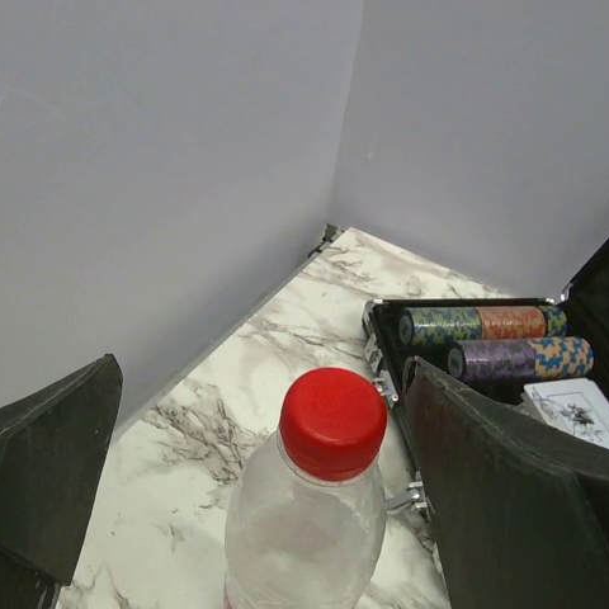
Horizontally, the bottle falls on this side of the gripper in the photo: right
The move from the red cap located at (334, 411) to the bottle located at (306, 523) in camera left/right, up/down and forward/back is 1 cm left, 4 cm down and 3 cm forward.
